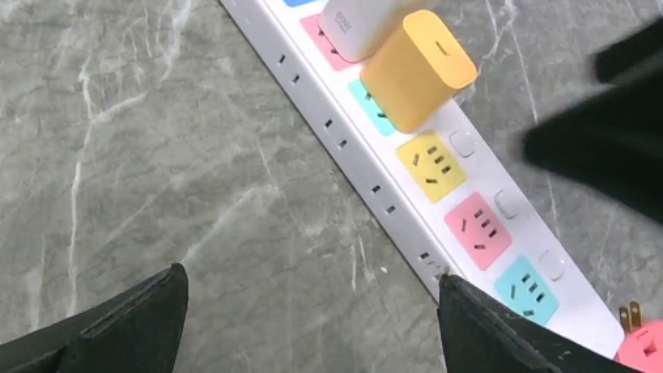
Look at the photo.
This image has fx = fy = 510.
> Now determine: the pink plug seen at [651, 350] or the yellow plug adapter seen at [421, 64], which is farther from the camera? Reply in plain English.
Out of the pink plug seen at [651, 350] and the yellow plug adapter seen at [421, 64], the one further from the camera is the pink plug.
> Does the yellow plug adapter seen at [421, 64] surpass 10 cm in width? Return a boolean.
False
